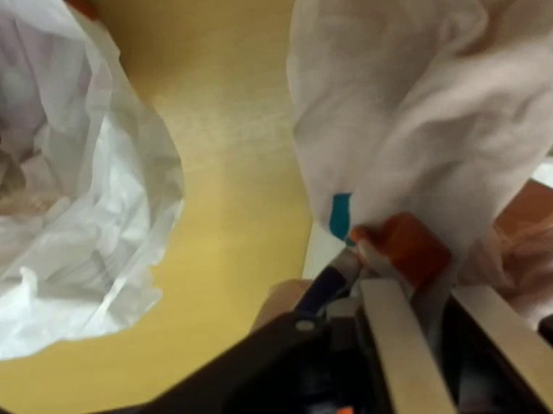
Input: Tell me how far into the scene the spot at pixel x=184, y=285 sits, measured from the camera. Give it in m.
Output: The camera is 0.646 meters from the spot at pixel x=184, y=285.
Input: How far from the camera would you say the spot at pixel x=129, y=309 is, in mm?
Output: Close to 356 millimeters.
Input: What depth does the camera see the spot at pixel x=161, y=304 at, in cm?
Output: Approximately 67.5 centimeters.
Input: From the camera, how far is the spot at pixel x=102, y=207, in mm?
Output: I'd say 343 millimeters.
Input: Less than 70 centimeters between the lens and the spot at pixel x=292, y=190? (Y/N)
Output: Y.
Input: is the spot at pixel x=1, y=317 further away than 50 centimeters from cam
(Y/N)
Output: N.
